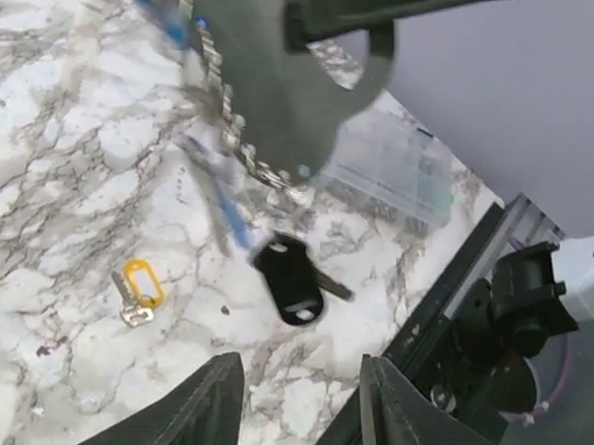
Are my finger tips less than 0.8 m off from the yellow-tagged key? Yes or no? Answer: yes
